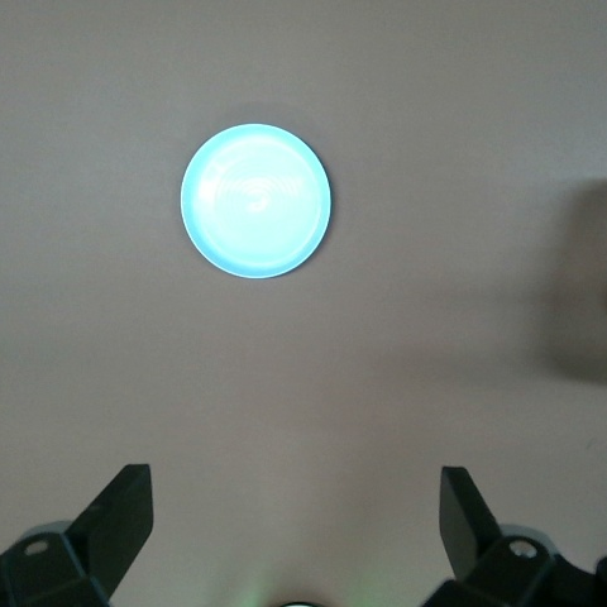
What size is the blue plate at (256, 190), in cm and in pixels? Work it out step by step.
Physical span ≈ 18.4 cm
Opposite edges: (256, 124), (256, 277)
Apparent span = 277 - 124 = 153 px
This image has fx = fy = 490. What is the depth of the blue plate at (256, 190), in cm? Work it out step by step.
Distance from the camera = focal length × physical span / apparent span = 490 × 18.4 / 153 = 58.9 cm
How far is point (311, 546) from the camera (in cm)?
69.4
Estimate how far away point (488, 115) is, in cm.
58.3
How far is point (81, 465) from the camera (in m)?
0.69
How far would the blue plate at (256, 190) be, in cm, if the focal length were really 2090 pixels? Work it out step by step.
Distance from the camera = focal length × physical span / apparent span = 2090 × 18.4 / 153 = 251.3 cm
